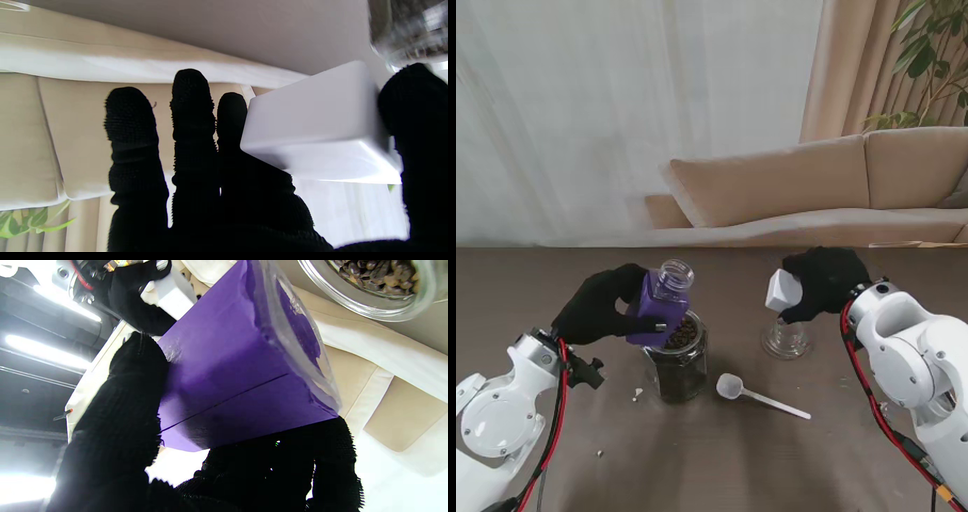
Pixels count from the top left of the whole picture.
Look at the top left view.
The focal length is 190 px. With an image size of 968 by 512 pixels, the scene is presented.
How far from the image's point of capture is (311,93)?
0.075 metres

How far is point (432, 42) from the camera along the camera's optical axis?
0.169 meters

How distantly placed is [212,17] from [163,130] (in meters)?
0.237

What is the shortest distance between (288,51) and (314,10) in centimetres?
13.6

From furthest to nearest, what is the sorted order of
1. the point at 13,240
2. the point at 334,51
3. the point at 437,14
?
the point at 334,51
the point at 13,240
the point at 437,14

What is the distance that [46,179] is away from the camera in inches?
12.35

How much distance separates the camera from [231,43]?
42.8cm

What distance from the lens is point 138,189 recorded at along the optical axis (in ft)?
0.245

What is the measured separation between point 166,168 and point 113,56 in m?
0.238

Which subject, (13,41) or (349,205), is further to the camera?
(349,205)

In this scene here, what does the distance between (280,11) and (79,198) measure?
1.538 feet

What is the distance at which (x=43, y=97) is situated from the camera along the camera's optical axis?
33.5 centimetres

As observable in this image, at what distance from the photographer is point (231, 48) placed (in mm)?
444

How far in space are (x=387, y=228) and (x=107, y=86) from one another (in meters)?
0.923

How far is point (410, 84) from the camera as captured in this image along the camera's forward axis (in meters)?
0.060

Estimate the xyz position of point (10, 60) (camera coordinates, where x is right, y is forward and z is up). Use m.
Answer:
(-0.354, 0.302, 0.103)

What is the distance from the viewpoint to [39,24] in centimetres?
32.8

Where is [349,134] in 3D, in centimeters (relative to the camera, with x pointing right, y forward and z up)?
(3.8, 6.0, -0.3)

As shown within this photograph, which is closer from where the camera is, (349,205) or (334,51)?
(334,51)

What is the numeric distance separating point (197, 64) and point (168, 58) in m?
0.064

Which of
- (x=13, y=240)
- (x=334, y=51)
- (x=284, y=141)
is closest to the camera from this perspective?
(x=284, y=141)

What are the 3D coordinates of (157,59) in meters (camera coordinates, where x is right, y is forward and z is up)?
(-0.147, 0.399, 0.136)

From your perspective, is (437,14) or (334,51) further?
(334,51)
